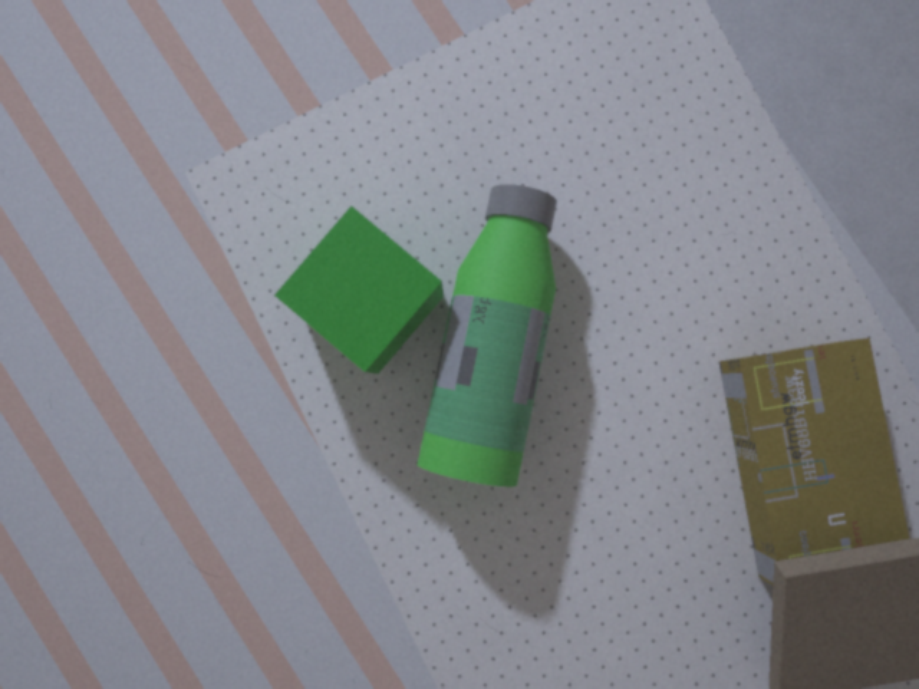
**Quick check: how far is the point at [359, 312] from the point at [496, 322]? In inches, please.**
2.2 in

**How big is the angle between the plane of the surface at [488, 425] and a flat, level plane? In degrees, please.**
11°

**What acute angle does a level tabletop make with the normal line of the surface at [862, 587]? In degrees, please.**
63°

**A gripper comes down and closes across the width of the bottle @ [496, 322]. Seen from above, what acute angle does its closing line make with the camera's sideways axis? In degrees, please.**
11°

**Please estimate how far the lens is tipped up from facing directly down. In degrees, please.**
3°

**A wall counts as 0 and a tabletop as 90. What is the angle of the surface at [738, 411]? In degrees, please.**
0°

